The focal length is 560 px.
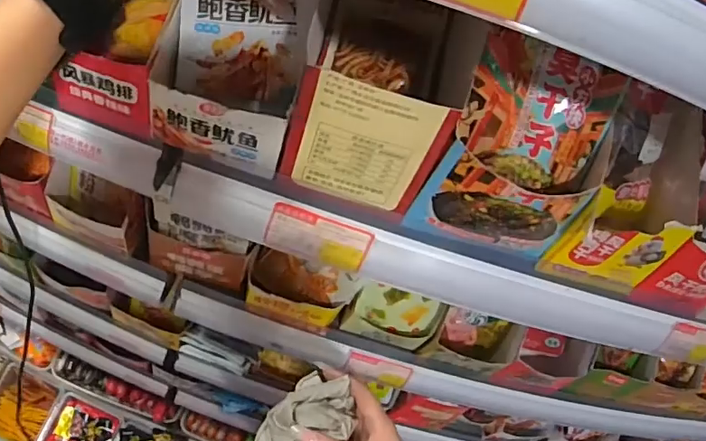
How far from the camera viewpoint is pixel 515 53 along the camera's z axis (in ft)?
1.026

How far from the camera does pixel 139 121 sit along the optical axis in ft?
1.136

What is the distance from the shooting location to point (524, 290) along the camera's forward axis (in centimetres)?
39.2

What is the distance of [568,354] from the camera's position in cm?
57.8

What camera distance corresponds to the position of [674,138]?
367 mm

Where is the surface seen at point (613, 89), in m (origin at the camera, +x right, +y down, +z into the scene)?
(0.171, -0.070, 0.320)

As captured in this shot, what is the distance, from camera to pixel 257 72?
1.182ft

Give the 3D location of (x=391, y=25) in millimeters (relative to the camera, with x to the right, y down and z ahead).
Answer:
(34, -147, 412)

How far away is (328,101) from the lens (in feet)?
0.977

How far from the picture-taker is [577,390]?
575 mm

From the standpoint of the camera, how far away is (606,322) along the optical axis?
40.4 centimetres
